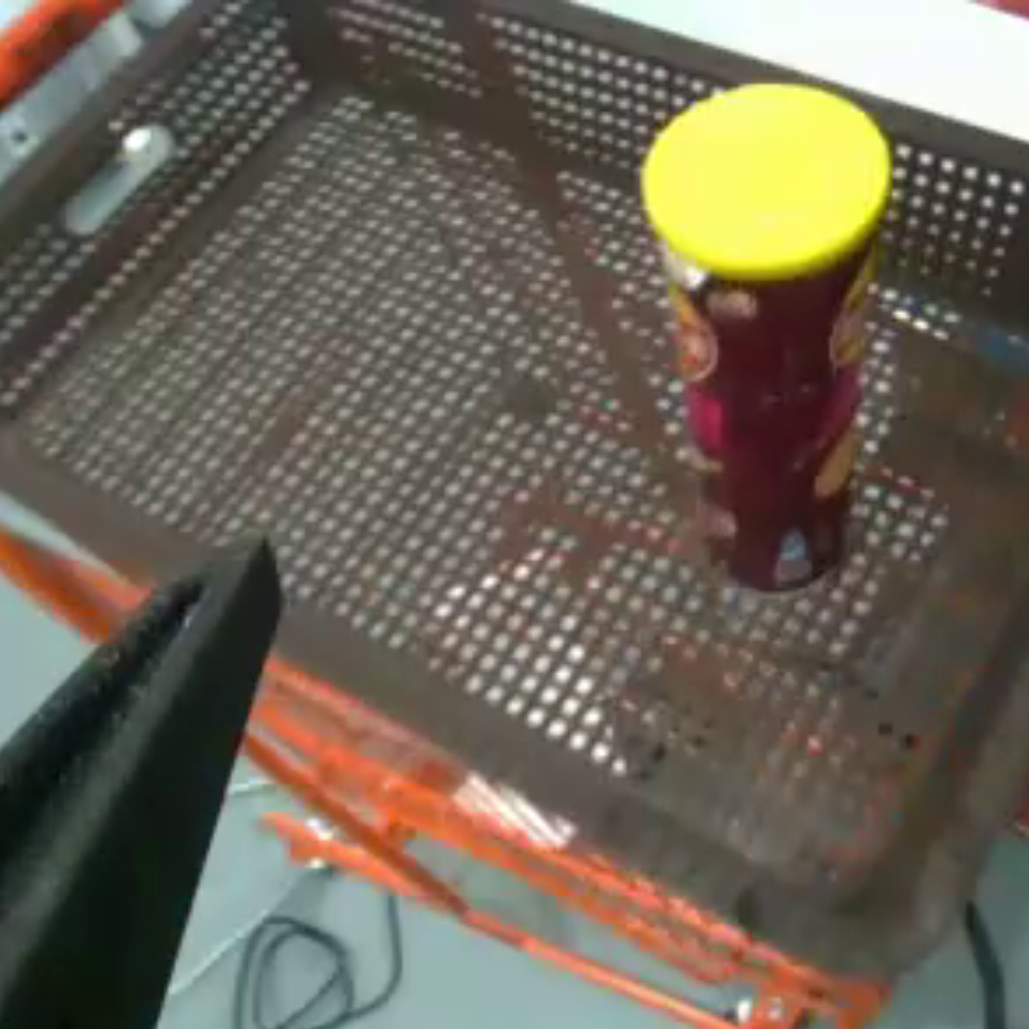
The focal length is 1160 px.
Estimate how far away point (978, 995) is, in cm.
117.5
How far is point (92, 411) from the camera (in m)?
0.611
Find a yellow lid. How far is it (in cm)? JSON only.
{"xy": [768, 180], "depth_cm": 34.4}
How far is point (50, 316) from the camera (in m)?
0.614
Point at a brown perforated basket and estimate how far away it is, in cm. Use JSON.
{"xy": [222, 316], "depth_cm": 63.0}
